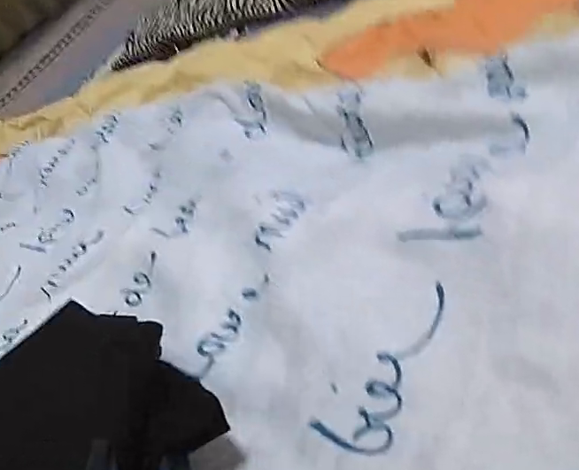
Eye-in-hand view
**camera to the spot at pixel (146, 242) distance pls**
~28.1 centimeters

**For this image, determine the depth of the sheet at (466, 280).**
~17.1 centimeters

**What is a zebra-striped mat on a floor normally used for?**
It is normally used to cover part of the floor and give a place to step or sit.

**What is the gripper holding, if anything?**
Nothing that can be seen

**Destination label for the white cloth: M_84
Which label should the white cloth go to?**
M_84

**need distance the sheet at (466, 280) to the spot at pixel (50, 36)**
~126.0 centimeters

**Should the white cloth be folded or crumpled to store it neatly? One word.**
Folded

